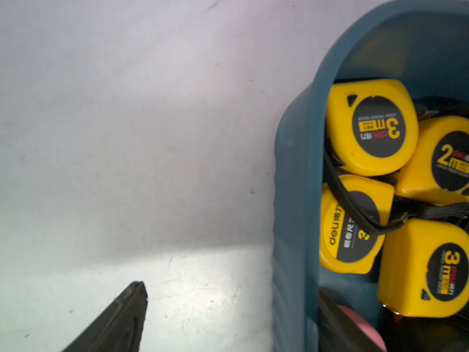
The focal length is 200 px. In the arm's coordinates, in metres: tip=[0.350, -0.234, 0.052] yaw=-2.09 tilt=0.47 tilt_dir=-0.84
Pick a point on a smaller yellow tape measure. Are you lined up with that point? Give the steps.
Smaller yellow tape measure: at (427, 279)
Spot straight below the gripper: (205, 258)
Error right in the picture ≈ 0.107 m
Error up in the picture ≈ 0.001 m
Picture right, in the arm's axes = (cos(yaw), sin(yaw)) = (cos(-2.09), sin(-2.09)) = (-0.496, -0.868)
Picture up, in the arm's axes = (-sin(yaw), cos(yaw)) = (0.868, -0.496)
Move = error right × picture right + error up × picture up = 0.107 × (-0.496, -0.868) + 0.001 × (0.868, -0.496) = (-0.052, -0.093) m
Target = tip + move = (0.350, -0.234) + (-0.052, -0.093) = (0.298, -0.327) m
Length of the move = √((-0.052)² + (-0.093)²) = 0.107 m
Lined up (within 0.02 m)? 0.107 ≥ 0.02, so no
